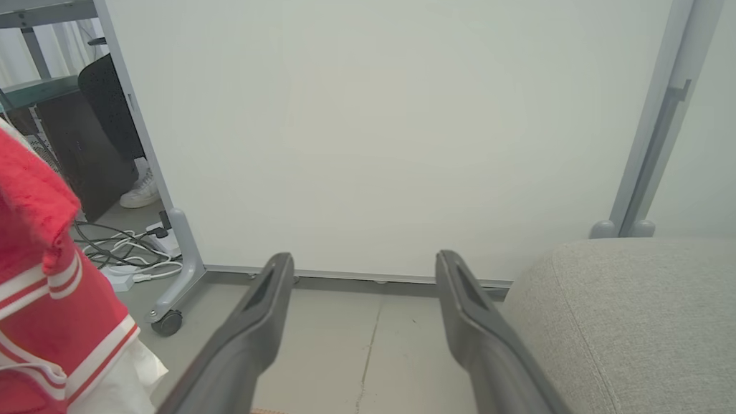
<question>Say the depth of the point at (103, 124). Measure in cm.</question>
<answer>About 130.9 centimetres from the camera.</answer>
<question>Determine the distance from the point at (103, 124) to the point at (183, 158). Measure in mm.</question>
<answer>It's about 842 millimetres.</answer>
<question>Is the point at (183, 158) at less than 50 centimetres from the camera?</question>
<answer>No.</answer>
